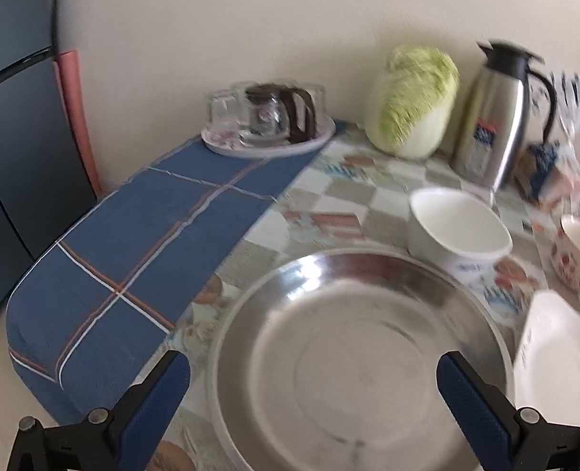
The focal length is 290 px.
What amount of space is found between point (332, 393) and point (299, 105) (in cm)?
44.4

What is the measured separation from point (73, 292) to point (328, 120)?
57.0 centimetres

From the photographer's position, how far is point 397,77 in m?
0.405

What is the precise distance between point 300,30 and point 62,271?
2.159 feet

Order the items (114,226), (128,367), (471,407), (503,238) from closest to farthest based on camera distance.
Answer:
(471,407), (128,367), (503,238), (114,226)

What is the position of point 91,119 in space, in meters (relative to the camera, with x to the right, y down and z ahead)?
(-0.918, -0.563, 1.050)

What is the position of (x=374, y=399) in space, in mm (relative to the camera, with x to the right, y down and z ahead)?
(64, 124, 191)

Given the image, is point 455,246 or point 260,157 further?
point 260,157

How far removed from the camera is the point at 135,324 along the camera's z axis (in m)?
0.247

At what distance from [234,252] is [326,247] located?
0.101 meters

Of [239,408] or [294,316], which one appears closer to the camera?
[239,408]

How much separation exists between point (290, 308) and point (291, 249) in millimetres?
81

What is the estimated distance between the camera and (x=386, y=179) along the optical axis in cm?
44.1

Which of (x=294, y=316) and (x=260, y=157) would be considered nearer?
(x=294, y=316)

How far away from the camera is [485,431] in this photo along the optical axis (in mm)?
54

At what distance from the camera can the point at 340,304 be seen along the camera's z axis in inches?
10.32

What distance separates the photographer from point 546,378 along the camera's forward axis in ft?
0.558

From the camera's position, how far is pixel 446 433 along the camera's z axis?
16.0 cm

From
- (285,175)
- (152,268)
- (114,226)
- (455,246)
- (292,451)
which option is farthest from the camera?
(285,175)

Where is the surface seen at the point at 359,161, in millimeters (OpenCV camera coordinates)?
(118, -130, 485)

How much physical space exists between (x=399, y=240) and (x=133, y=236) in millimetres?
338

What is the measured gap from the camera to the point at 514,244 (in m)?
0.326

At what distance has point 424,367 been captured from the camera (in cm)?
20.8
